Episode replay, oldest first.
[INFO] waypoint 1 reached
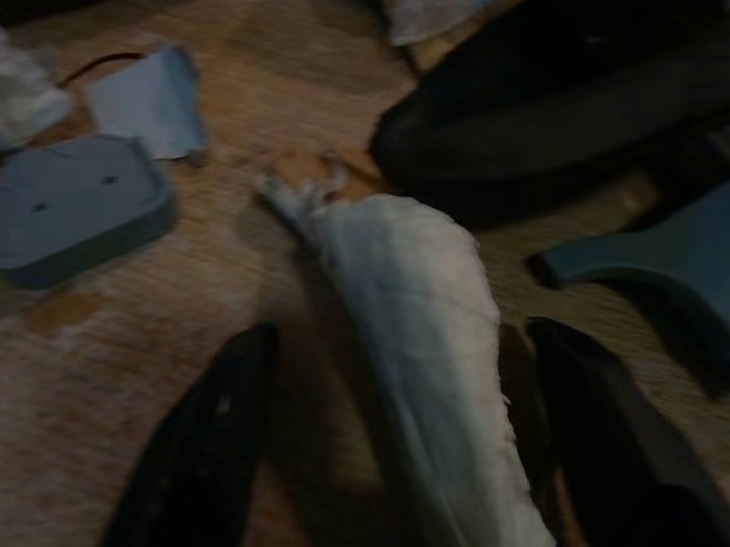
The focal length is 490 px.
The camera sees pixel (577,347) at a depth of 0.108 m.
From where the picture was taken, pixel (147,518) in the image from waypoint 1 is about 0.064 m away.
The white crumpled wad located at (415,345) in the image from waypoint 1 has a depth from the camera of 0.087 m.
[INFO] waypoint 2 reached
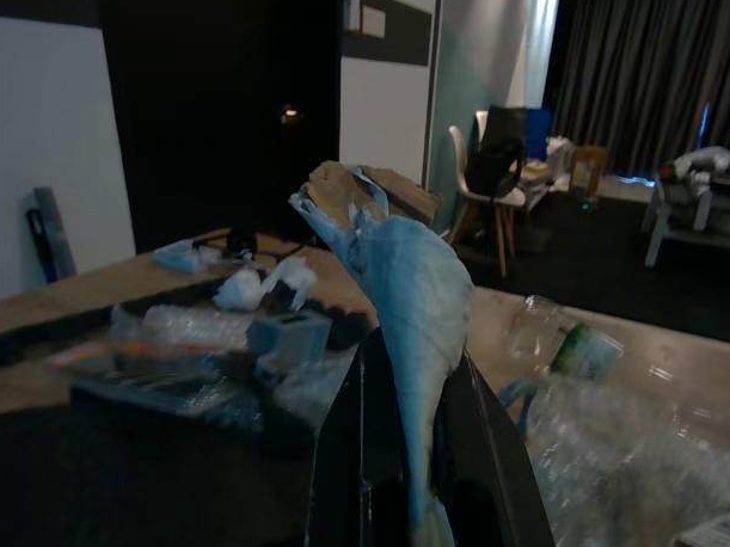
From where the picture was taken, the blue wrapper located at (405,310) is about 0.080 m away.
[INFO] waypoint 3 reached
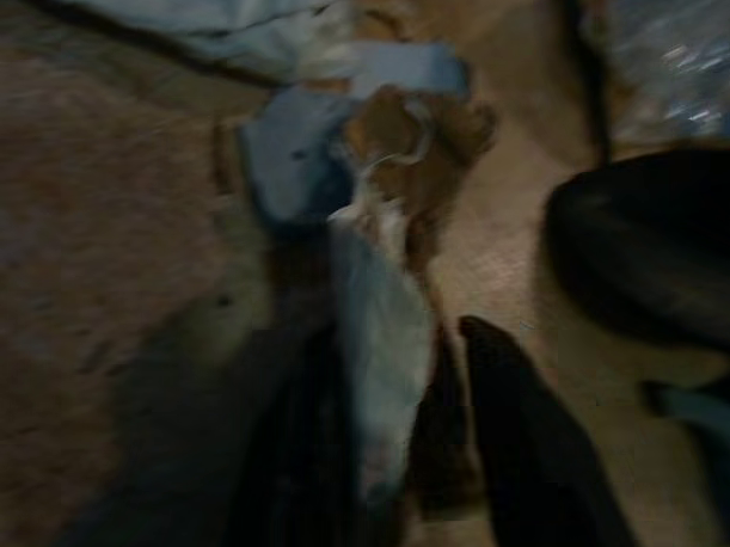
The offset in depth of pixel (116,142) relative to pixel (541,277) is -0.028 m.
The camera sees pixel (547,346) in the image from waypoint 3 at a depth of 0.132 m.
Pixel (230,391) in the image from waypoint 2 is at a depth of 0.343 m.
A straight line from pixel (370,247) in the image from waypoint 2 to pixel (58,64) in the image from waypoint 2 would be 1.022 m long.
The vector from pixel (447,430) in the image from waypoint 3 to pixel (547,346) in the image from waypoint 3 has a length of 0.051 m.
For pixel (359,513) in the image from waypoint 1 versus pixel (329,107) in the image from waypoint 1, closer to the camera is pixel (359,513) in the image from waypoint 1.
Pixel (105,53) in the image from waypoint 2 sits 0.945 m from the camera.
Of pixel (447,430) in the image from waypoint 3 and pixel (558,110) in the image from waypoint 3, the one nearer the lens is pixel (447,430) in the image from waypoint 3.
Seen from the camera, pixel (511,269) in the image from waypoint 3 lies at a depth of 0.136 m.
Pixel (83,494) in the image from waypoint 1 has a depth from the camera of 0.100 m.
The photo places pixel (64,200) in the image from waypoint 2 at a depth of 0.925 m.
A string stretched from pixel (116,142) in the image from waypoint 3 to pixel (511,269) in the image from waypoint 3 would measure 0.104 m.
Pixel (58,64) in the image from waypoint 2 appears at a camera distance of 0.872 m.
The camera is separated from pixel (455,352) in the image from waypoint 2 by 0.078 m.
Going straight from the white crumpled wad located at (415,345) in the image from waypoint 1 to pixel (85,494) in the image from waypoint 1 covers 0.074 m.
